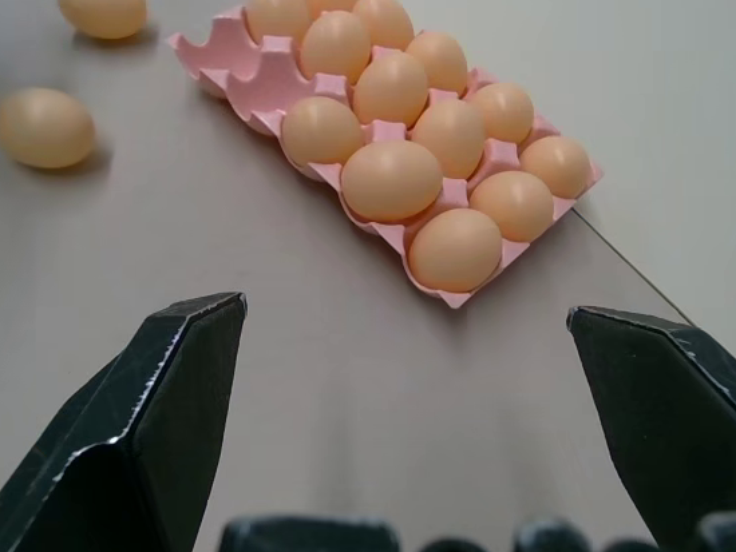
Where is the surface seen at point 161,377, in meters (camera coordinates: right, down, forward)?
(-0.025, 0.012, 0.064)

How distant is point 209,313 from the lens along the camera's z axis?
0.270ft

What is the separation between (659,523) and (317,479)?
0.163m

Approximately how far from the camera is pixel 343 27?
302 millimetres

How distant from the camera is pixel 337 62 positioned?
30.2 centimetres

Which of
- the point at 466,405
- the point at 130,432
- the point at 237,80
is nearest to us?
the point at 130,432

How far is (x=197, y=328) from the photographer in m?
0.075

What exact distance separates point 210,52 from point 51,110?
106 millimetres

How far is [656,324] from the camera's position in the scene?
3.08 inches

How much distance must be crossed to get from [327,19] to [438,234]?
0.496ft

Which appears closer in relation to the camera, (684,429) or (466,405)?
(684,429)

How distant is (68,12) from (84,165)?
0.344ft

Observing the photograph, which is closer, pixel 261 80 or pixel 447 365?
pixel 447 365

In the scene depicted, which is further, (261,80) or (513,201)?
(261,80)

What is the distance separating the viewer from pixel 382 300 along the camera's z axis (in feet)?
0.879

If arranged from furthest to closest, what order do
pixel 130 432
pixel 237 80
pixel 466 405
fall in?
pixel 237 80, pixel 466 405, pixel 130 432

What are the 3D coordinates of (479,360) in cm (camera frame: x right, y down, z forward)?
(5.4, 4.1, 25.6)

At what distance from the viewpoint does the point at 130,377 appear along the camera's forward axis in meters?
0.063

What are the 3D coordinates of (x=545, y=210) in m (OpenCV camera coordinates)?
(0.088, -0.033, 0.261)

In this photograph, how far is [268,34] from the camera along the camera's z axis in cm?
32.0

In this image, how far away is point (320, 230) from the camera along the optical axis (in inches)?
11.28

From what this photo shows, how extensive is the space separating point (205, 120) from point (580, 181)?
0.218 meters
